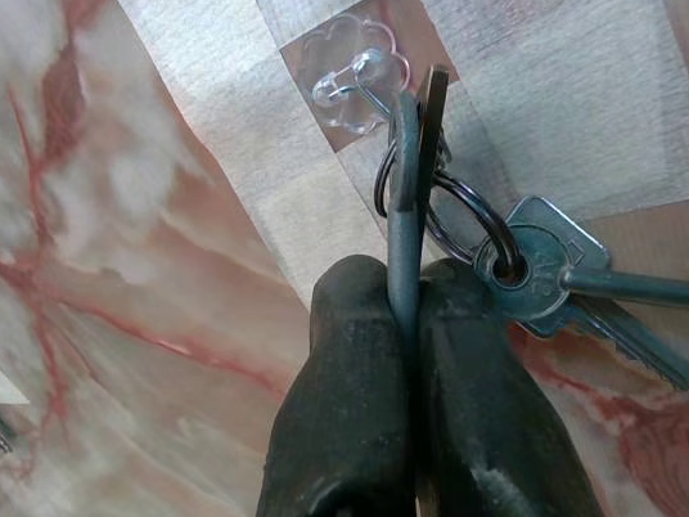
From the viewpoint of this photo, the point at <64, 206> is 169 millimeters away.
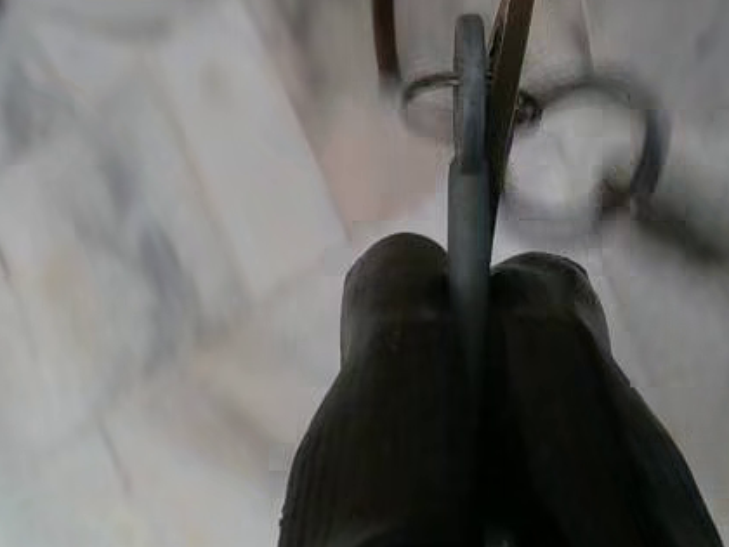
From the viewpoint of this photo, the point at <715, 386> is 634 millimeters away.
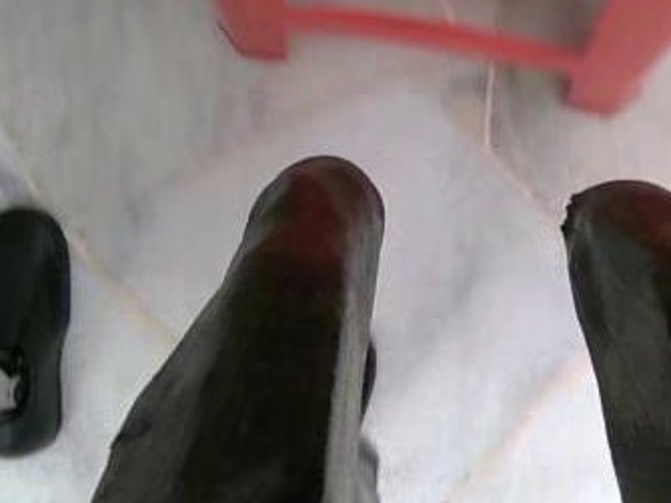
From the viewpoint of this photo, the point at <503, 387> is 652 millimeters away.
